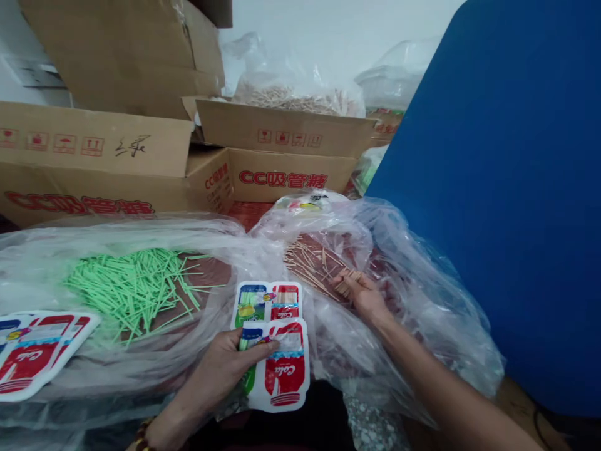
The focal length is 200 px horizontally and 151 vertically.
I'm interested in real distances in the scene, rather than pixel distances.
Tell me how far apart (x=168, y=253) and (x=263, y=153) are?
1.478 feet

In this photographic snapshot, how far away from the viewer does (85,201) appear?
1.322 feet

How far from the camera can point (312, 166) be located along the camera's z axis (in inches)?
25.65

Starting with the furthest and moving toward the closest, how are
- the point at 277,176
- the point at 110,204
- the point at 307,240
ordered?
the point at 277,176
the point at 307,240
the point at 110,204

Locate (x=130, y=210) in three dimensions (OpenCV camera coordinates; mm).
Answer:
(-379, -45, 421)

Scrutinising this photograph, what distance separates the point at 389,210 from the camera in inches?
19.40

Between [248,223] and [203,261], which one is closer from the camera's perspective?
[203,261]

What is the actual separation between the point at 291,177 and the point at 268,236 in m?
0.33

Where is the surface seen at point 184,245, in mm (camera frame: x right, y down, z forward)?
(-223, 50, 366)

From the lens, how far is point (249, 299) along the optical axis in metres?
0.37

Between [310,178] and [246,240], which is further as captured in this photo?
[310,178]

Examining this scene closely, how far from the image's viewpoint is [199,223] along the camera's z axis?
42.6 cm

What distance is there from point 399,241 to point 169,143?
0.53 meters

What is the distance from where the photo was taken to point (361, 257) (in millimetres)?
497

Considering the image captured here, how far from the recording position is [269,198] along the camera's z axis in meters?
0.77

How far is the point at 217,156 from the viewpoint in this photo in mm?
499

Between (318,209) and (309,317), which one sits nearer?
(309,317)

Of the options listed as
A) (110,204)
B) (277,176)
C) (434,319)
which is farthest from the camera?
(277,176)

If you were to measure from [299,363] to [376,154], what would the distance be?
73.8cm

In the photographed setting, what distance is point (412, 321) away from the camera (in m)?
0.40

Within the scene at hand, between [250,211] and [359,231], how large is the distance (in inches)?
16.09

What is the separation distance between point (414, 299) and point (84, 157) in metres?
0.72

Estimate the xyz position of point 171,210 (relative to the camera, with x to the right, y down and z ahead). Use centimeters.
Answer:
(-28.6, -4.5, 42.2)
